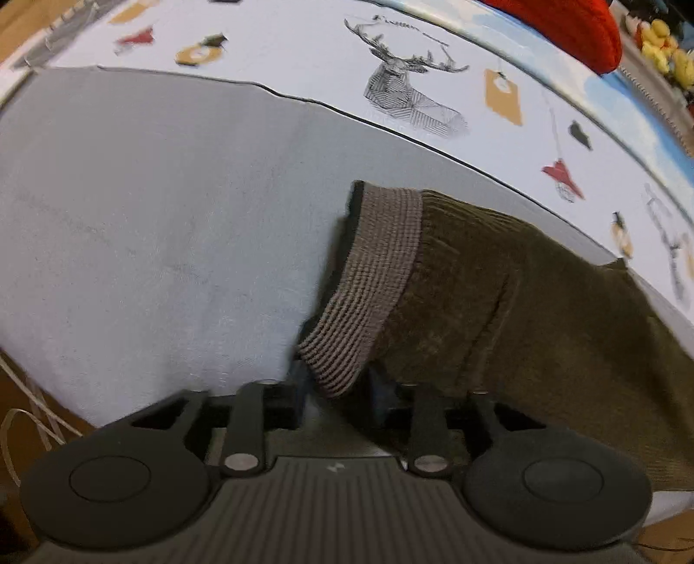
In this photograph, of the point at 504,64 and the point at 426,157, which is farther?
the point at 504,64

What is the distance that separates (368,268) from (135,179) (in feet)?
0.74

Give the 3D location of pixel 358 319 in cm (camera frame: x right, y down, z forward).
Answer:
(0.9, 1.4, 15.7)

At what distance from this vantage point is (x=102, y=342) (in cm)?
19.6

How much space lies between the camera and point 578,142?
375mm

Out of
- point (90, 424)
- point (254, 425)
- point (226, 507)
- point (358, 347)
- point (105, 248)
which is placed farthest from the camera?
point (105, 248)

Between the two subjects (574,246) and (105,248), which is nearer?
(105,248)

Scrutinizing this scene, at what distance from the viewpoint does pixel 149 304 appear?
0.21 m

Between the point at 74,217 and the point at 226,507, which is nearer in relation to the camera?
the point at 226,507

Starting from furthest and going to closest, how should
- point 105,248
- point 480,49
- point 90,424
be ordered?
point 480,49 → point 105,248 → point 90,424

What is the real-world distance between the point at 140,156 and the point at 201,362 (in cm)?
19.6

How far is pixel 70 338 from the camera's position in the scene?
0.19m

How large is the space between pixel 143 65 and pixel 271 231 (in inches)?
11.69

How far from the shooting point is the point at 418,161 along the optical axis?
0.941 feet

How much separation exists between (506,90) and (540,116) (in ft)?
0.21

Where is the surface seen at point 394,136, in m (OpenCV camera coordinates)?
(0.054, -0.151, 0.290)

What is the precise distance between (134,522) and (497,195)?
0.35 m

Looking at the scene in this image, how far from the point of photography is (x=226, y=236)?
234 mm

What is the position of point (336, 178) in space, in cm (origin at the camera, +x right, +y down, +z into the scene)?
(-0.2, -9.6, 26.4)

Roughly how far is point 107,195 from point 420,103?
33.3 cm

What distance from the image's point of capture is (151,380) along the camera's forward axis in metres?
0.20

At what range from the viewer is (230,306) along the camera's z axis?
0.727ft

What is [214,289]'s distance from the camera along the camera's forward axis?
0.22 meters
